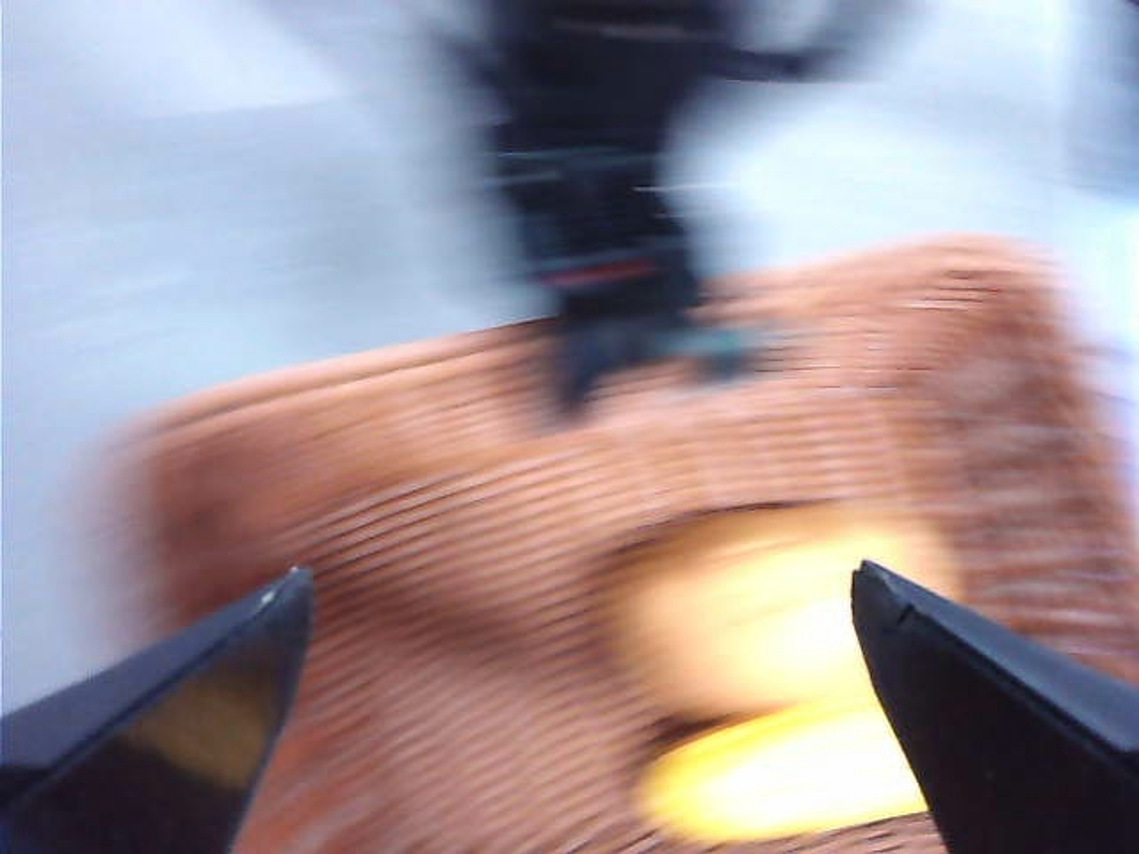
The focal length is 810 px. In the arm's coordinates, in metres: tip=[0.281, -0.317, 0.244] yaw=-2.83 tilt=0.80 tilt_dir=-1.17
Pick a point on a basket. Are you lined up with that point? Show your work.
Basket: pixel (468, 719)
Where the gripper would land, going straight down: (627, 702)
Gap right in the image ≈ -0.052 m
Gap up in the image ≈ -0.005 m
Image right, in the arm's axes = (cos(yaw), sin(yaw)) = (cos(-2.83), sin(-2.83)) = (-0.952, -0.307)
Image up, in the arm's axes = (-sin(yaw), cos(yaw)) = (0.307, -0.952)
Move = gap right × image right + gap up × image up = -0.052 × (-0.952, -0.307) + (-0.005) × (0.307, -0.952) = (0.048, 0.021) m
Goal = tip + move = (0.281, -0.317) + (0.048, 0.021) = (0.329, -0.296) m
Length of the move = √(0.048² + 0.021²) = 0.052 m
Lined up (within 0.02 m)? 0.052 ≥ 0.02, so no
